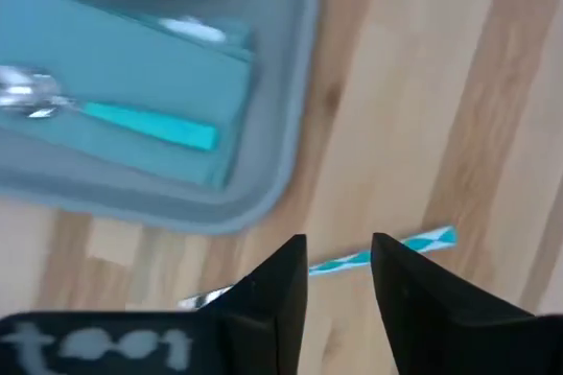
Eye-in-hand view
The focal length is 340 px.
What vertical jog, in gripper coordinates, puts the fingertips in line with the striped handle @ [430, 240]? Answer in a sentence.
The gripper's vertical error to the striped handle @ [430, 240], expressed in its own frame, is 0.070 m down.

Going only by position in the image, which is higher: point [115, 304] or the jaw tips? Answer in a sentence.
The jaw tips are higher in the image.

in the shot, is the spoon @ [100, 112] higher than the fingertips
Yes.

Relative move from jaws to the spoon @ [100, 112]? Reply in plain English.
0.176 m left, 0.023 m up and 0.170 m forward from the fingertips.

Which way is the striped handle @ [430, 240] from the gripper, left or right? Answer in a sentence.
For the striped handle @ [430, 240], it's right.

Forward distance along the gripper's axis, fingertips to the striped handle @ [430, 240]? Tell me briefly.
Around 0.136 m forward.

